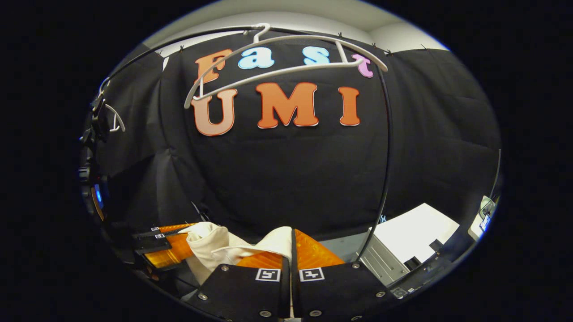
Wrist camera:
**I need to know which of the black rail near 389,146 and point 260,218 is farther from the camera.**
Point 260,218.

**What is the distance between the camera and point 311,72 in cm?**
74.6cm.

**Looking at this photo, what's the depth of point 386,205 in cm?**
108.1cm.

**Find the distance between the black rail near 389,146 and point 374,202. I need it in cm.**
83.3cm.

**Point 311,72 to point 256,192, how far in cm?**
99.6cm.

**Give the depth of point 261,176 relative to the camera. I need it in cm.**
90.9cm.

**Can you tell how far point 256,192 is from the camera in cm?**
94.4cm.

